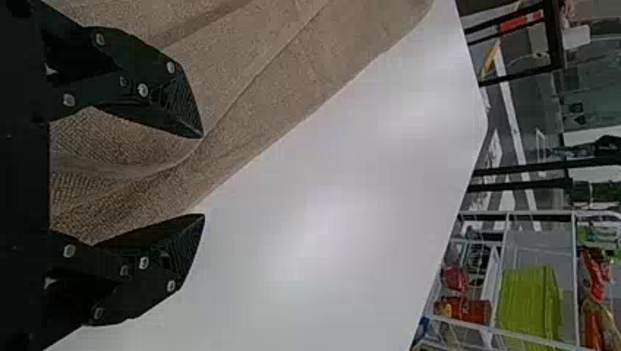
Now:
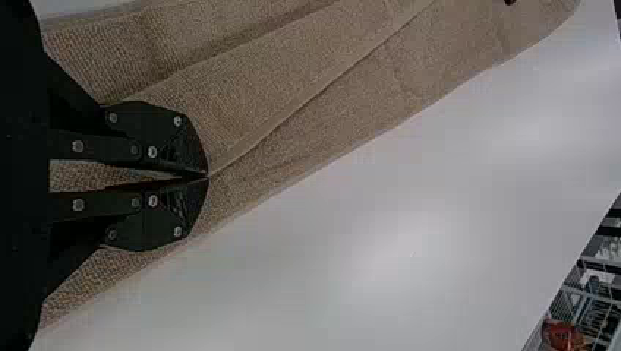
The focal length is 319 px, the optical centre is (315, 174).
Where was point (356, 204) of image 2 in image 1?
[292, 182]
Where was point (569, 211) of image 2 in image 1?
[449, 170]
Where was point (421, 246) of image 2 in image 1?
[348, 213]
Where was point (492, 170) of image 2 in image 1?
[393, 142]
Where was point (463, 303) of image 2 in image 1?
[386, 256]
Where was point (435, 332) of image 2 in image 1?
[369, 284]
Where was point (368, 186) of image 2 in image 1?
[299, 166]
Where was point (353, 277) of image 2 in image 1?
[299, 247]
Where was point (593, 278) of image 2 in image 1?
[469, 227]
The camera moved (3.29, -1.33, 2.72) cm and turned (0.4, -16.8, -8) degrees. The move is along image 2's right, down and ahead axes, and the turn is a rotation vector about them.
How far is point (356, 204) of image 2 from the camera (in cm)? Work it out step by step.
Match in image 1: (292, 182)
Lens distortion: small
With the camera's turn undone = (292, 182) rotated by (-0.4, 16.8, 8) degrees = (385, 188)
Shift in x = 385 − 356 = 29 px
Pixels from centre = 385 − 315 = 70 px
Depth = (focal length × move right − pixels from centre × move ahead) ÷ shift = (319 × 3.29 − 70 × 2.72) ÷ 29 = (1049.51 − 190.4) ÷ 29 = 859.11 ÷ 29 = 29.6 cm
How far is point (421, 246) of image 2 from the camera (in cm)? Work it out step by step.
Match in image 1: (348, 213)
Lens distortion: small
With the camera's turn undone = (348, 213) rotated by (-0.4, 16.8, 8) degrees = (442, 230)
Shift in x = 442 − 421 = 21 px
Pixels from centre = 442 − 315 = 127 px
Depth = (focal length × move right − pixels from centre × move ahead) ÷ shift = (319 × 3.29 − 127 × 2.72) ÷ 21 = (1049.51 − 345.44) ÷ 21 = 704.07 ÷ 21 = 33.5 cm
